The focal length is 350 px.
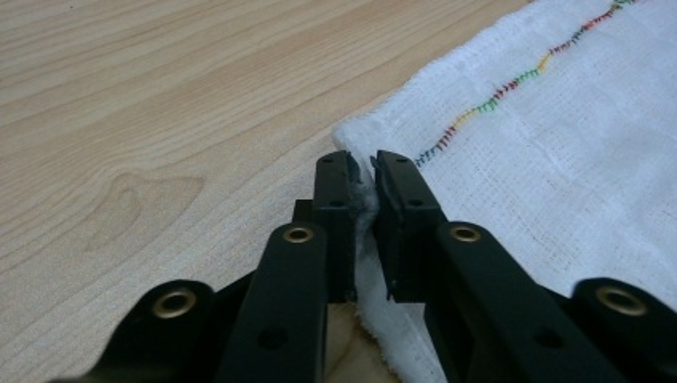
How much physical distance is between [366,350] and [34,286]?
3.62 inches

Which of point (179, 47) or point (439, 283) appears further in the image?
point (179, 47)

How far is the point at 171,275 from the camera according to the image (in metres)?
0.099

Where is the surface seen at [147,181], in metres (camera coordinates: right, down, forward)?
(-0.062, -0.003, 0.111)

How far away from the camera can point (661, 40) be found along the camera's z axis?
16.5cm

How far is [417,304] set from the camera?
85 mm

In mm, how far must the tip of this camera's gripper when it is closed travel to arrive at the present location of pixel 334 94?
42

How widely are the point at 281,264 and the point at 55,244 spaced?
0.080m

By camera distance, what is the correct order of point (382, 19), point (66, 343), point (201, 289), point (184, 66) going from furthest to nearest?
point (382, 19)
point (184, 66)
point (66, 343)
point (201, 289)

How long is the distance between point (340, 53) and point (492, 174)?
8.0 centimetres

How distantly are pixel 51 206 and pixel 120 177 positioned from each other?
0.020 metres

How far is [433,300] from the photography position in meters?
0.076

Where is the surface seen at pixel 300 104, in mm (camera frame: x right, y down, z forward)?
(-14, -33, 130)

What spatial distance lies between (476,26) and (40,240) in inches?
7.31

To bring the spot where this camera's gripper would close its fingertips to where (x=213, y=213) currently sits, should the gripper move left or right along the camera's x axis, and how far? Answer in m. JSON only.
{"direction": "left", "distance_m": 0.044}

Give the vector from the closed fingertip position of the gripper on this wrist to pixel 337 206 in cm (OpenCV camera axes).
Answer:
(-0.5, 0.8, -3.0)

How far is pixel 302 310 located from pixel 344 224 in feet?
0.083

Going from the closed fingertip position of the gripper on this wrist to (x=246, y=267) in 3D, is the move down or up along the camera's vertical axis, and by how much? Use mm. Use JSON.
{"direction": "down", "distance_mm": 27}

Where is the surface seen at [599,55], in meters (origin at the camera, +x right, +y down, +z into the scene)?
(0.119, -0.062, 0.156)

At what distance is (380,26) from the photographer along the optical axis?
154 millimetres

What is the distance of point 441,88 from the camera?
125 millimetres

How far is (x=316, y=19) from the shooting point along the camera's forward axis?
15.3cm

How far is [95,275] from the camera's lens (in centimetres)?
9.7

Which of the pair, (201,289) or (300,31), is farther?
(300,31)

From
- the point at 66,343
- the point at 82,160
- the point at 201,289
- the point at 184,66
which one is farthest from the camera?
the point at 184,66

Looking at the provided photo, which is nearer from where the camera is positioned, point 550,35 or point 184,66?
point 184,66

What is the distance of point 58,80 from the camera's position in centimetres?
12.7
